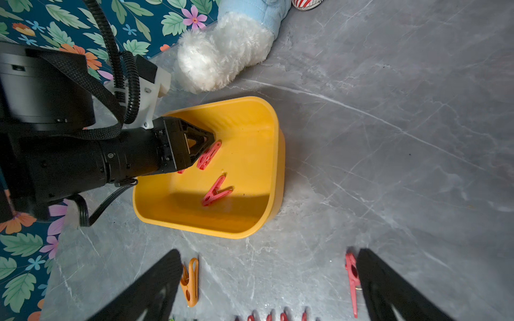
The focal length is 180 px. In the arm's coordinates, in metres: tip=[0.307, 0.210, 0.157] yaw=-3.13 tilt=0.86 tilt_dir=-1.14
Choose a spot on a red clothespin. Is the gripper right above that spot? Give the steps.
Red clothespin: at (350, 266)
Spot straight below the gripper: (315, 236)
Gap right in the picture ≈ 0.037 m
Gap up in the picture ≈ -0.026 m
Picture right, in the arm's axes = (cos(yaw), sin(yaw)) = (cos(-3.13), sin(-3.13)) = (-1.000, -0.012)
Picture up, in the arm's axes = (-sin(yaw), cos(yaw)) = (0.012, -1.000)
Move = gap right * picture right + gap up * picture up = 0.037 * (-1.000, -0.012) + (-0.026) * (0.012, -1.000) = (-0.037, 0.026) m
New position = tip + move = (0.307, 0.210) + (-0.037, 0.026) = (0.270, 0.236) m
Distance to move = sqrt((-0.037)^2 + 0.026^2) = 0.045 m
Lined up (within 0.02 m)? 0.045 >= 0.02, so no
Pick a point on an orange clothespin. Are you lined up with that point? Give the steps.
Orange clothespin: at (190, 278)
Spot straight below the gripper: (315, 236)
Gap right in the picture ≈ -0.185 m
Gap up in the picture ≈ -0.063 m
Picture right, in the arm's axes = (cos(yaw), sin(yaw)) = (cos(-3.13), sin(-3.13)) = (-1.000, -0.012)
Picture up, in the arm's axes = (-sin(yaw), cos(yaw)) = (0.012, -1.000)
Move = gap right * picture right + gap up * picture up = -0.185 * (-1.000, -0.012) + (-0.063) * (0.012, -1.000) = (0.184, 0.065) m
New position = tip + move = (0.307, 0.210) + (0.184, 0.065) = (0.491, 0.275) m
Distance to move = sqrt(0.184^2 + 0.065^2) = 0.195 m
Lined up (within 0.02 m)? 0.195 >= 0.02, so no
